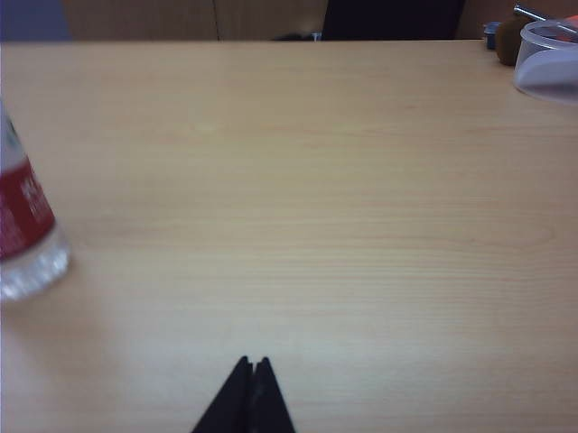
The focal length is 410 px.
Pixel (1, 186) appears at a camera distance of 0.256 metres.
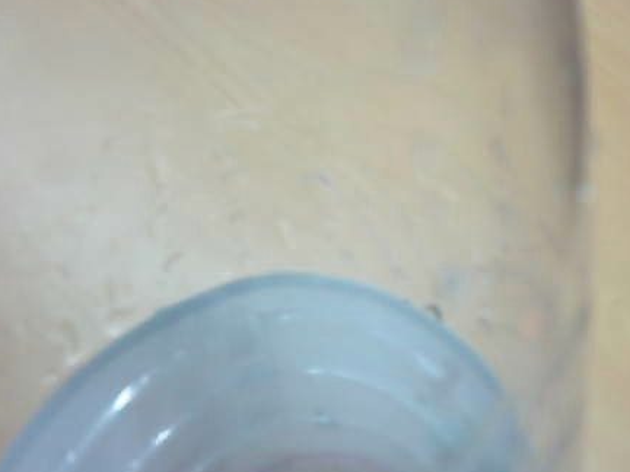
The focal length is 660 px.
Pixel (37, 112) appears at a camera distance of 0.282 metres.
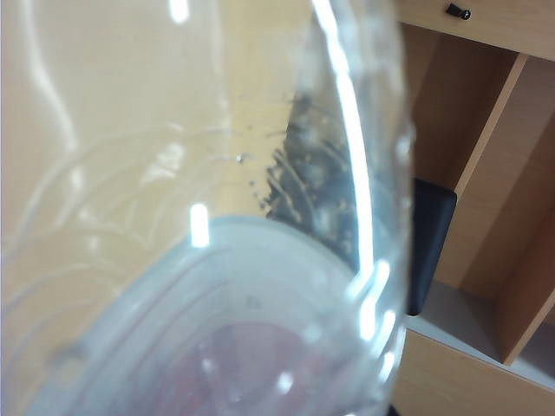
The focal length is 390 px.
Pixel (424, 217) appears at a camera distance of 1.229 metres.
